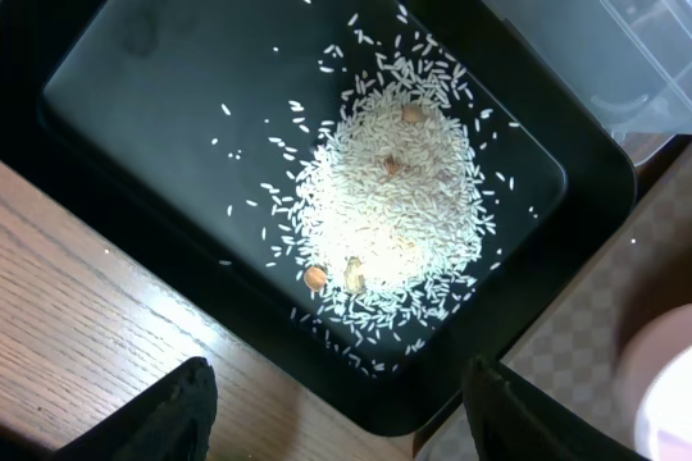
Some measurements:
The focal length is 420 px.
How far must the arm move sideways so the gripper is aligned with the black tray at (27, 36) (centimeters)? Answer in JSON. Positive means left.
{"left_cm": 13.9}
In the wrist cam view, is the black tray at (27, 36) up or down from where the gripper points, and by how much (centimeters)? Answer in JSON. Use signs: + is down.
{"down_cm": -6.9}
